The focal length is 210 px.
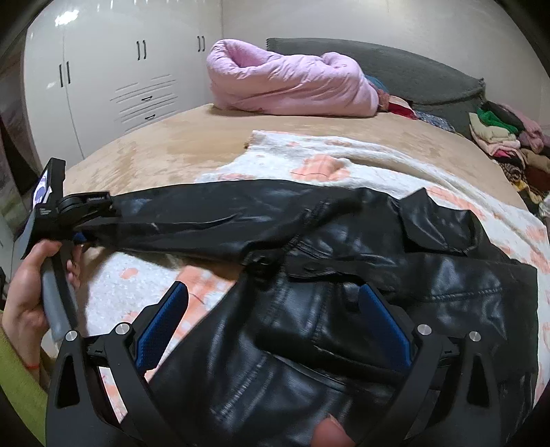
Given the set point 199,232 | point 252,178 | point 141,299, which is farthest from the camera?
point 252,178

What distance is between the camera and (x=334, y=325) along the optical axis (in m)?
0.148

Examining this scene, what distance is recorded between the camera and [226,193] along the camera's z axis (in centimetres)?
30.5

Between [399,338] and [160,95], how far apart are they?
93.35 inches

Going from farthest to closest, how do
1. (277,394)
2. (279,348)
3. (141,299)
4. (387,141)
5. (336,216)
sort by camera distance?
(387,141), (336,216), (141,299), (279,348), (277,394)

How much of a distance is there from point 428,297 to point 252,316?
0.179 m

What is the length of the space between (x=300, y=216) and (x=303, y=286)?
0.307ft

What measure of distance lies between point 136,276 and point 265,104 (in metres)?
0.881

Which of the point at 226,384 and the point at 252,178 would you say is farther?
the point at 252,178

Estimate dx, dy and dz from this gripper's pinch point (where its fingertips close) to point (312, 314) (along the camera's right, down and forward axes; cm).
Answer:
(3.0, 3.4, 2.6)

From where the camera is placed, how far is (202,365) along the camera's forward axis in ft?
0.423

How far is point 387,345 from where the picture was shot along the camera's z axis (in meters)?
0.071

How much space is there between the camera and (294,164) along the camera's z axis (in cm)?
41.2

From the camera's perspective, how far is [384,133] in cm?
70.4

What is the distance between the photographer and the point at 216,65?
70.3 cm

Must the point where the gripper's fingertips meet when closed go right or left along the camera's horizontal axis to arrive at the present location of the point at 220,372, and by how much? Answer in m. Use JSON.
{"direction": "left", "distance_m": 0.041}

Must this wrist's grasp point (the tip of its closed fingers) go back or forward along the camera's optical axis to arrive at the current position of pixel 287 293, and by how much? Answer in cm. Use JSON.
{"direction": "forward", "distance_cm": 4.0}

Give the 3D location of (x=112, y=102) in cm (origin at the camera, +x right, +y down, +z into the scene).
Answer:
(-141.0, -108.1, 119.7)

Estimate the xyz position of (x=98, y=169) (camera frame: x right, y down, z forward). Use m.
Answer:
(-0.584, -0.187, 0.502)

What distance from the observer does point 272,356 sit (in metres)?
0.144

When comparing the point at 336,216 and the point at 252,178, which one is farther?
the point at 252,178

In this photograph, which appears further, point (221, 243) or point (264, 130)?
point (264, 130)

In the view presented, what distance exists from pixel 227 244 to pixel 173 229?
8.4 centimetres

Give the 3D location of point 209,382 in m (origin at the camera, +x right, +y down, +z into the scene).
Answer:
(-0.048, 0.117, 0.120)

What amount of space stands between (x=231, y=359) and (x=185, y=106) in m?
2.497

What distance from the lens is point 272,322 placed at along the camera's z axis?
0.153 m

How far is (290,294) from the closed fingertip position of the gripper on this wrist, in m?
0.047
